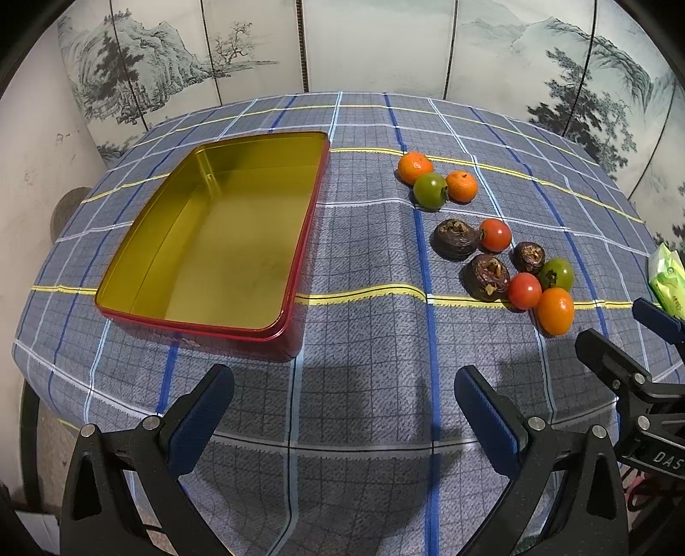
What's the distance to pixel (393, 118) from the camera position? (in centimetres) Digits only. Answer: 39.1
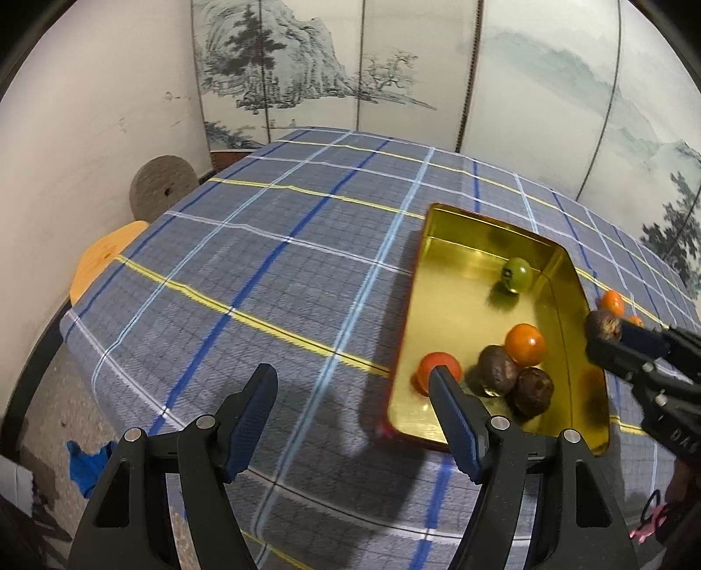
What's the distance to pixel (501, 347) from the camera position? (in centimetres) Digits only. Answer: 17.9
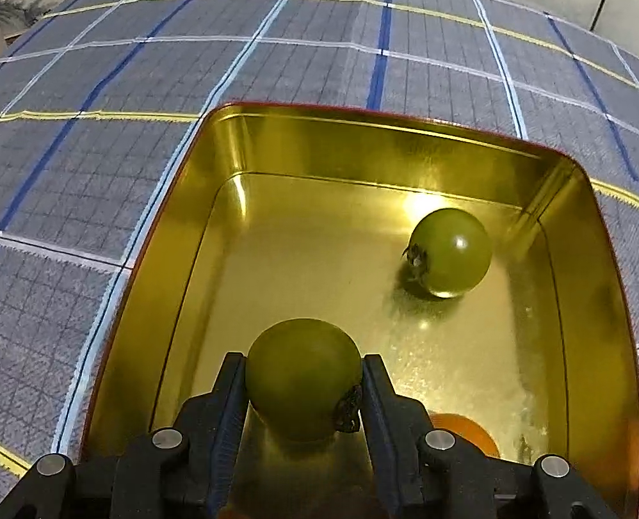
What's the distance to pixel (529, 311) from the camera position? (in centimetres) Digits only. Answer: 16.8
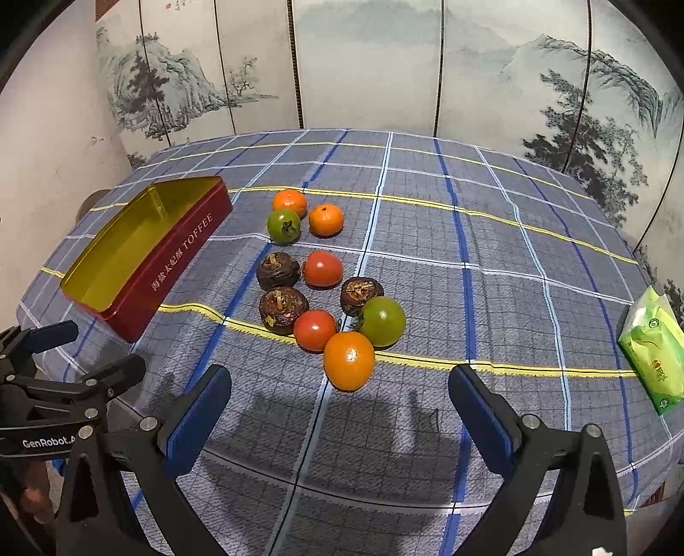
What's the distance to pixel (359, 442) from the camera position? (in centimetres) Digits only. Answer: 15.2
